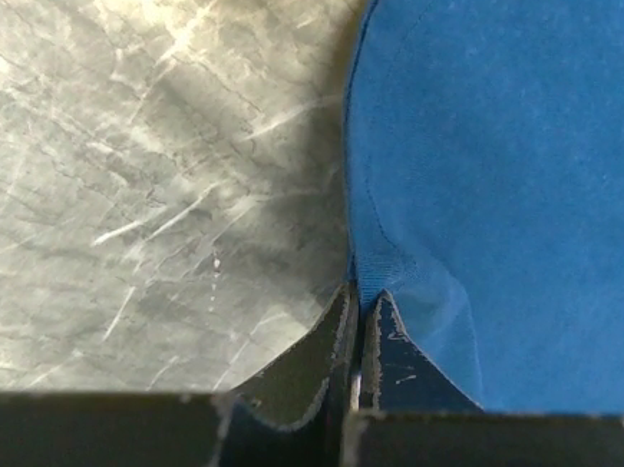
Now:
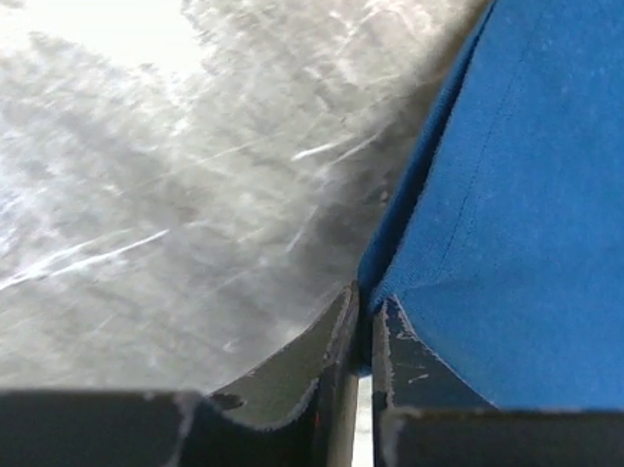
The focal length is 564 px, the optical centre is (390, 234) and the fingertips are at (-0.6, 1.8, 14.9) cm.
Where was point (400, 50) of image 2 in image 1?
[213, 105]
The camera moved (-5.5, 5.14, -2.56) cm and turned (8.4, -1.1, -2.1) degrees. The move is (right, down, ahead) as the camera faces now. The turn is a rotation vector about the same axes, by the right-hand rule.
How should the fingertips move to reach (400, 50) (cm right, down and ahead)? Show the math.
Match in image 1: (213, 105)
Lens distortion: small
With the camera's turn undone = (213, 105) rotated by (-8.4, 1.1, 2.1) degrees = (232, 184)
Parallax in x = 232 - 400 = -168 px
Pixels from centre = 232 - 390 = -158 px
Depth = (focal length · move right - pixels from centre · move ahead) / parallax = (564 · (-5.5) - (-158) · (-2.56)) / (-168) = (-3102 - 404.48) / (-168) = -3506.48 / (-168) = 20.9 cm
Right of the camera = (x - centre x) · depth / focal length = (400 - 390) · 20.9 / 564 = 0.4 cm
Down from the camera = (y - centre y) · depth / focal length = (50 - 234) · 20.9 / 564 = -6.8 cm
Offset = (right, down, depth) - fingertips = (0.4, -6.8, 20.9) - (-0.6, 1.8, 14.9) = (1.0, -8.6, 6.0) cm
Between the fingers? no
